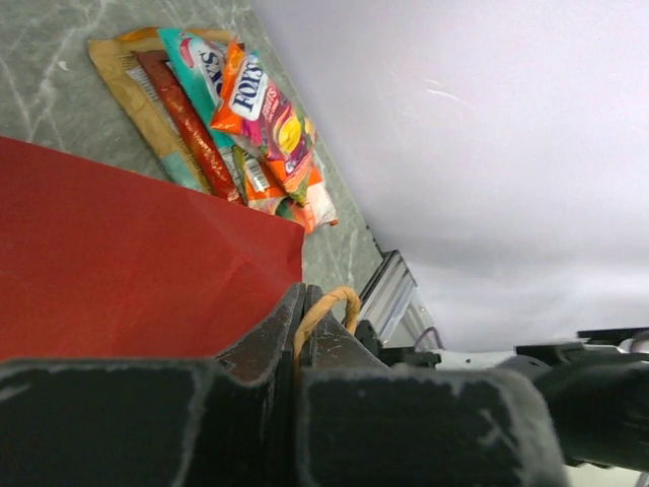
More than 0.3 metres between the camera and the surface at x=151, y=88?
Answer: yes
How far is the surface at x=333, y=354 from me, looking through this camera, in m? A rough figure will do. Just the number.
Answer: 0.08
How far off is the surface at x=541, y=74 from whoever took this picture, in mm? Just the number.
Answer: 537
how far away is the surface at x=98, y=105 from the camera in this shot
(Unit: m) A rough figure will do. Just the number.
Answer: 0.40
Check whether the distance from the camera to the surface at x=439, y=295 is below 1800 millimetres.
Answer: yes
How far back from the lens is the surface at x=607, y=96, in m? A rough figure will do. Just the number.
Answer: 0.52
